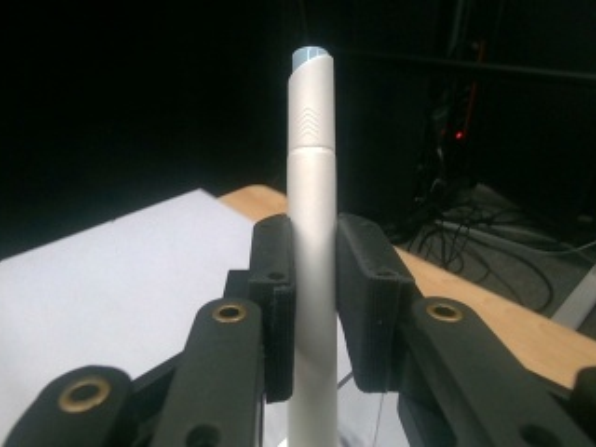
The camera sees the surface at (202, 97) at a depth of ninety-two centimetres.
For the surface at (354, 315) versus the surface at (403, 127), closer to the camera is the surface at (354, 315).
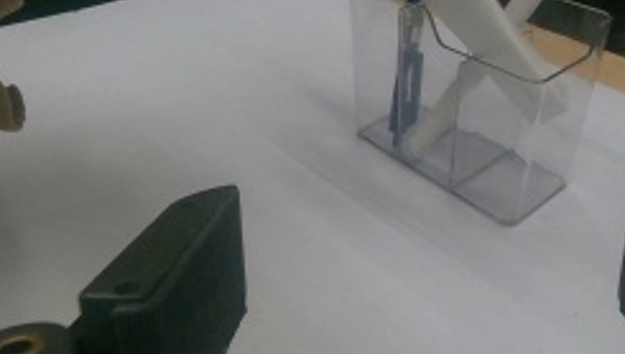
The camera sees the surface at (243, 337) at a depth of twenty-four centimetres.
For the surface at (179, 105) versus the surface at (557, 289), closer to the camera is the surface at (557, 289).
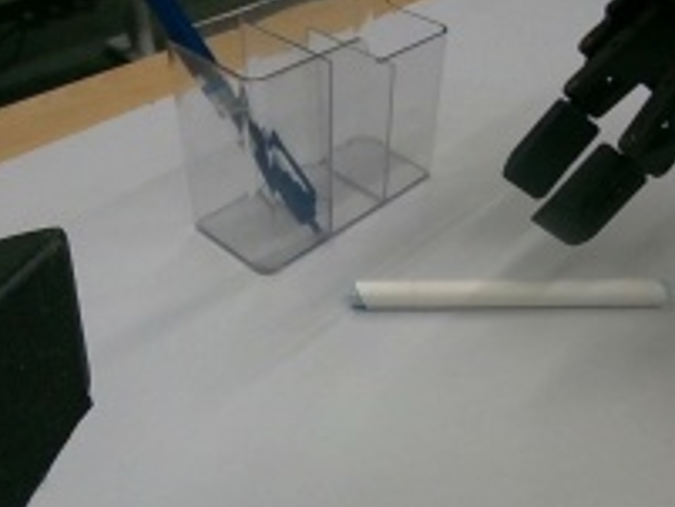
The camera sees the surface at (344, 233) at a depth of thirty-eight centimetres.
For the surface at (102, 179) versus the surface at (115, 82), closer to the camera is the surface at (102, 179).
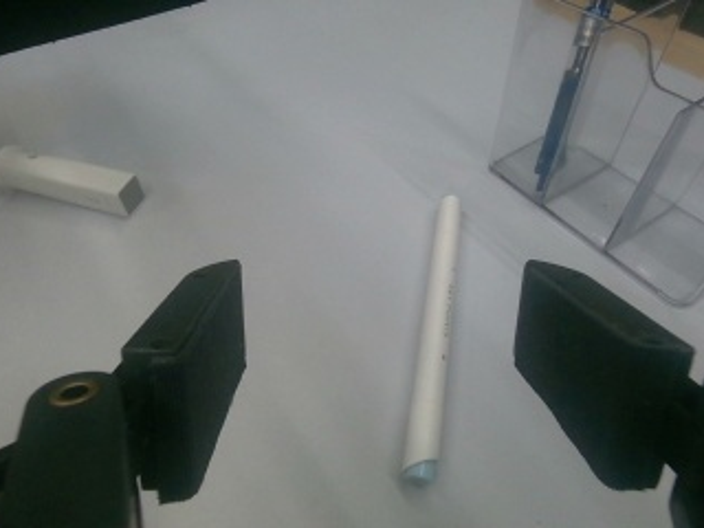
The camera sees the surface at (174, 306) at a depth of eight centimetres.
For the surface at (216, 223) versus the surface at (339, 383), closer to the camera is the surface at (339, 383).
